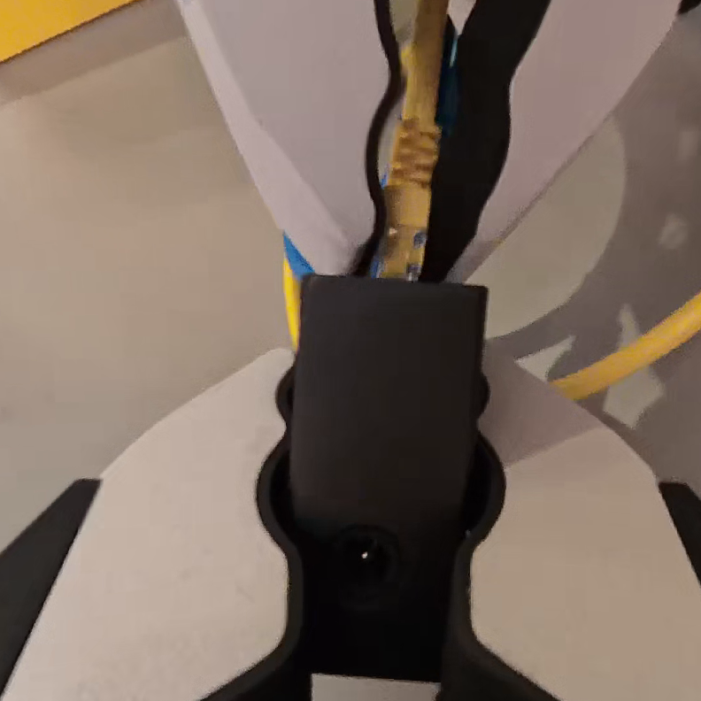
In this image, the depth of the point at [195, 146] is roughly 0.310 m.
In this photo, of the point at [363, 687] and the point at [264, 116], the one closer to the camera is the point at [264, 116].
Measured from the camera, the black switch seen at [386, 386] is 0.090 m away.
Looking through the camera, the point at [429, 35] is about 0.118 m away.
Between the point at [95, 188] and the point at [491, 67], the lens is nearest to the point at [491, 67].
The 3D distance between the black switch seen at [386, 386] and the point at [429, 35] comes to 0.062 m.
